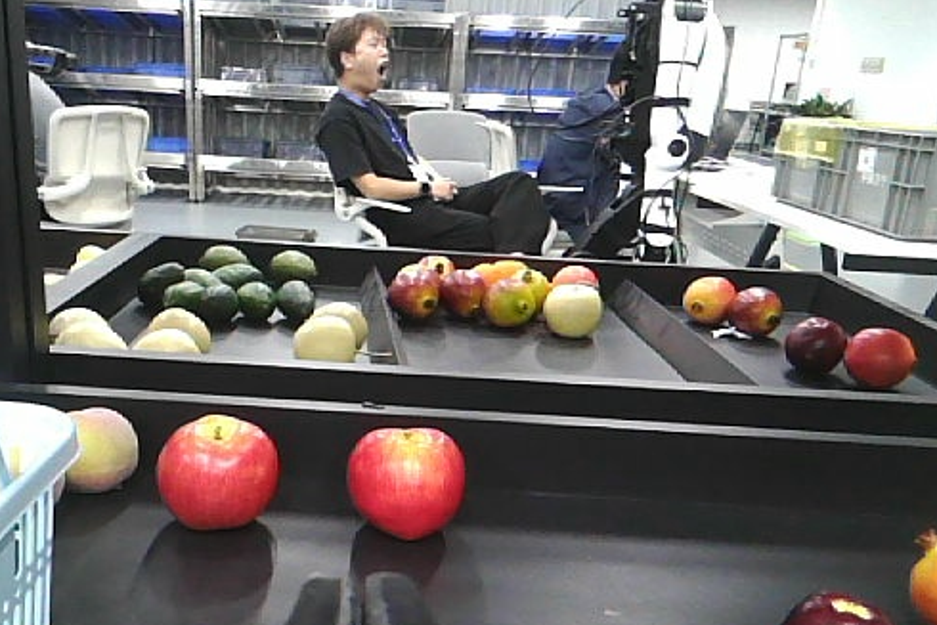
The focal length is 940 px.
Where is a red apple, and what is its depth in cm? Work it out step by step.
Pixel: (406, 469)
Endpoints: (348, 484), (463, 484)
Span in pixels = 463 - 348 = 115 px
Real span: about 9.4 cm
Depth = focal length * real span / span in pixels = 940 * 9.4 / 115 = 76.8 cm
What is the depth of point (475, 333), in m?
1.407
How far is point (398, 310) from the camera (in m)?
1.437
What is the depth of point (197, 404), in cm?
86.9
